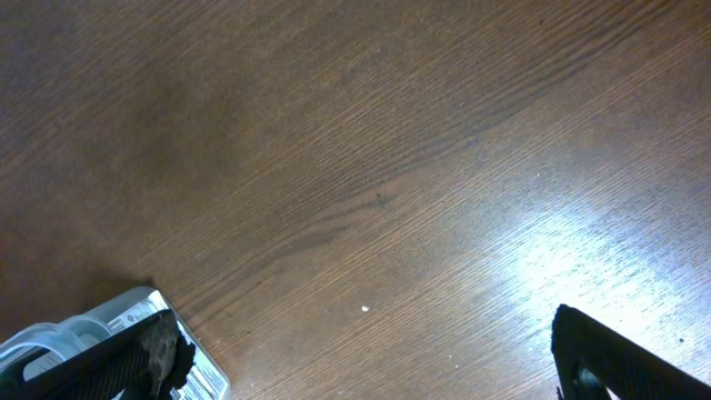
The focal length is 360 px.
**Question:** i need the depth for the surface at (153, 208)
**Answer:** approx. 266 mm

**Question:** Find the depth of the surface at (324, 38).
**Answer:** approx. 251 mm

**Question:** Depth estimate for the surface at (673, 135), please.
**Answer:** approx. 257 mm

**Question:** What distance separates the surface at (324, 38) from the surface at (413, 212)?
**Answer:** approx. 139 mm

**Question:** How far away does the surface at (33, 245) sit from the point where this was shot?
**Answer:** approx. 270 mm

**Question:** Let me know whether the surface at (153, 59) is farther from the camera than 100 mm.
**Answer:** yes

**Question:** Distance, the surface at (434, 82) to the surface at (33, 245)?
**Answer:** approx. 322 mm

